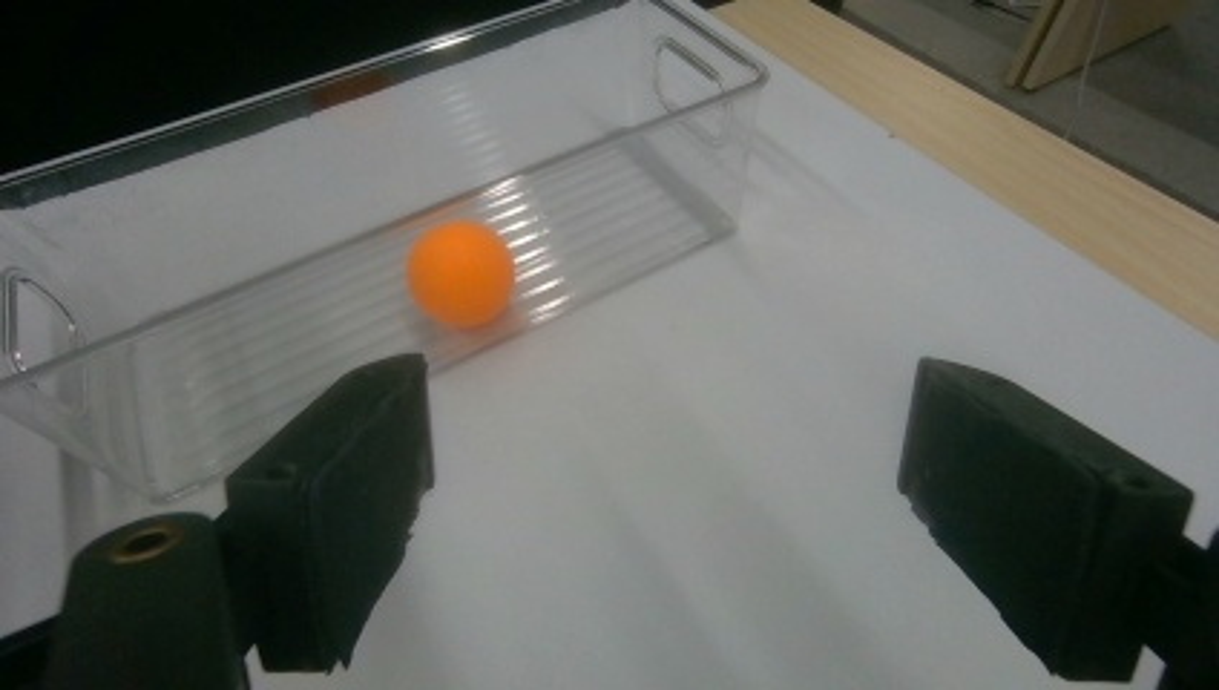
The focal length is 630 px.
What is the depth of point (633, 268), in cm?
26.1
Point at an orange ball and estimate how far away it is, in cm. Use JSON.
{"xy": [458, 263], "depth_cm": 21.5}
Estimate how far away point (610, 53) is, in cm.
28.7
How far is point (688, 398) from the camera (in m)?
0.229
